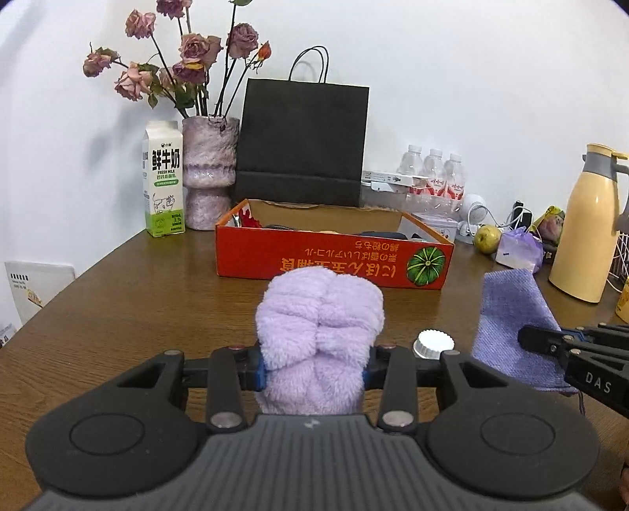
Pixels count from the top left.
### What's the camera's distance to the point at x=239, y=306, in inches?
12.5 inches

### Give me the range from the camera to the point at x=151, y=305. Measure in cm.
29.6 centimeters

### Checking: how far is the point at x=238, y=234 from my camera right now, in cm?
35.7 centimeters

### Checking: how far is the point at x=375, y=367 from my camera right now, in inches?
4.1 inches

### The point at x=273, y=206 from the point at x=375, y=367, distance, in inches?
19.6 inches

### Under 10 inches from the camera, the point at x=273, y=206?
no

